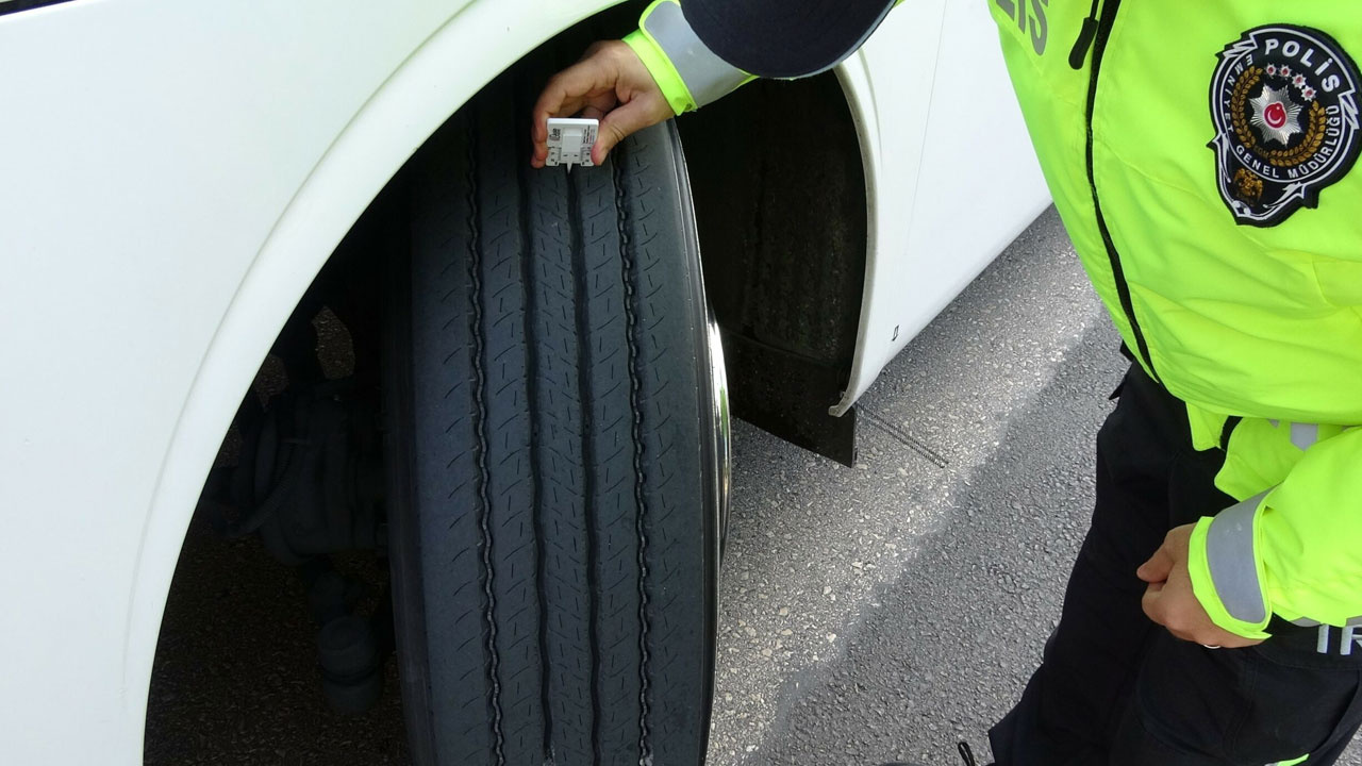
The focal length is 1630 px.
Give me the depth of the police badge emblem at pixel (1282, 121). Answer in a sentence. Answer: It's roughly 85.3 cm from the lens.
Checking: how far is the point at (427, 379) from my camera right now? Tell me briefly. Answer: Maybe 105.9 cm.
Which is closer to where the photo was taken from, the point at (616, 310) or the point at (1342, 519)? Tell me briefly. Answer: The point at (1342, 519), it seems.
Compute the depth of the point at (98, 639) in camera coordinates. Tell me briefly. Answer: 90.9 cm.
